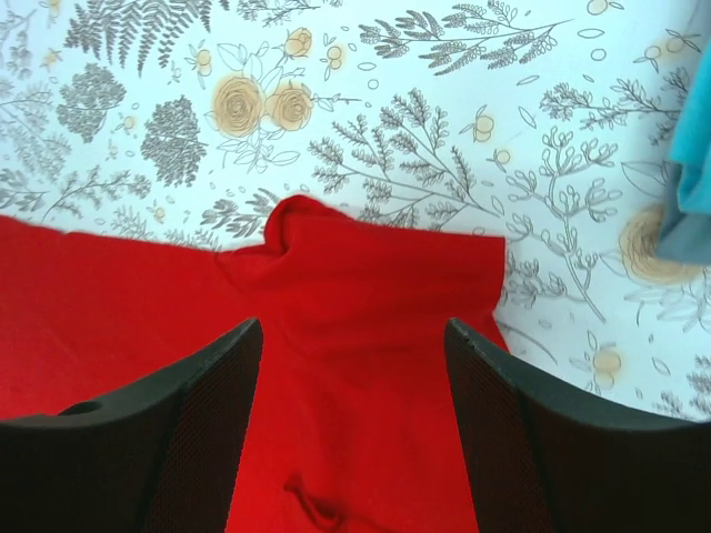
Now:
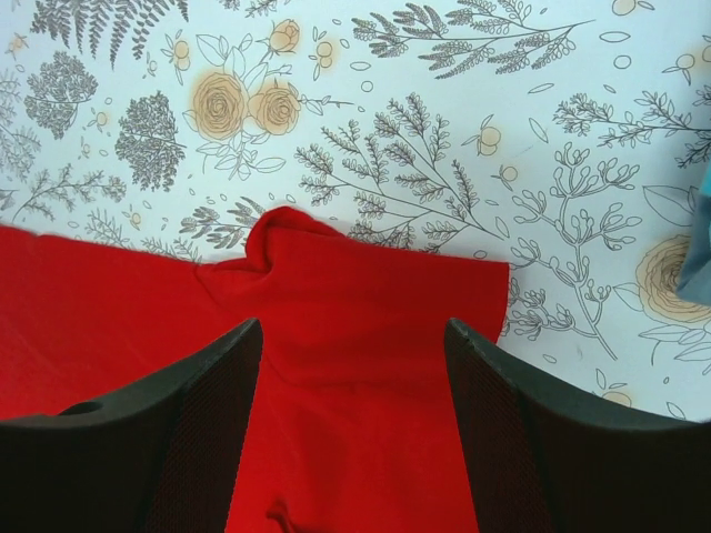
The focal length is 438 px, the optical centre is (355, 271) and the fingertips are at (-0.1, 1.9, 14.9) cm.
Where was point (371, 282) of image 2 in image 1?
[380, 259]
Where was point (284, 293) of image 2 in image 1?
[300, 273]
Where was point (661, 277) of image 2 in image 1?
[641, 243]
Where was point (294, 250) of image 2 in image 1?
[309, 233]
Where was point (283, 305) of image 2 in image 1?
[299, 285]
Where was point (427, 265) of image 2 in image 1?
[431, 243]
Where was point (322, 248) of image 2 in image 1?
[334, 231]
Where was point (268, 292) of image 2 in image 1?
[284, 273]
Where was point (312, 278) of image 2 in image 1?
[326, 257]
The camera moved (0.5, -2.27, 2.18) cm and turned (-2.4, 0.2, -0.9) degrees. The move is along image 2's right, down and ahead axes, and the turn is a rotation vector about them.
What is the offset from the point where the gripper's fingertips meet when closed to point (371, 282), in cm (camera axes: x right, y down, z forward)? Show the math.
In image 1: (380, 259)
Lens distortion: small
With the camera's turn undone = (380, 259) rotated by (2.4, -0.2, 0.9) degrees = (379, 241)
Disparity in y = 241 - 282 = -41 px
Pixels from centre = 241 - 271 = -30 px
Depth = (focal length * move down - pixels from centre * move ahead) / disparity = (438 * (-2.27) - (-30) * 2.18) / (-41) = (-994.26 - (-65.4)) / (-41) = -928.86 / (-41) = 22.7 cm
Right of the camera = (x - centre x) * depth / focal length = (371 - 355) * 22.7 / 438 = 0.8 cm
Down from the camera = (y - centre y) * depth / focal length = (282 - 271) * 22.7 / 438 = 0.6 cm
From the fingertips = (right, down, depth) - fingertips = (0.8, 0.6, 22.7) - (-0.1, 1.9, 14.9) = (0.9, -1.3, 7.8) cm
Would closing now pinch that exact spot? no
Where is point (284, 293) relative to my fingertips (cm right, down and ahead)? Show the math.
In image 1: (300, 273)
Lens distortion: small
With the camera's turn undone = (300, 273) rotated by (2.4, -0.2, 0.9) degrees = (299, 254)
Disparity in y = 254 - 293 = -39 px
Pixels from centre = 254 - 271 = -17 px
Depth = (focal length * move down - pixels from centre * move ahead) / disparity = (438 * (-2.27) - (-17) * 2.18) / (-39) = (-994.26 - (-37.06)) / (-39) = -957.2 / (-39) = 24.5 cm
Right of the camera = (x - centre x) * depth / focal length = (284 - 355) * 24.5 / 438 = -4.0 cm
Down from the camera = (y - centre y) * depth / focal length = (293 - 271) * 24.5 / 438 = 1.2 cm
From the fingertips = (right, down, depth) - fingertips = (-4.0, 1.2, 24.5) - (-0.1, 1.9, 14.9) = (-3.9, -0.7, 9.6) cm
Would closing now pinch that exact spot? no
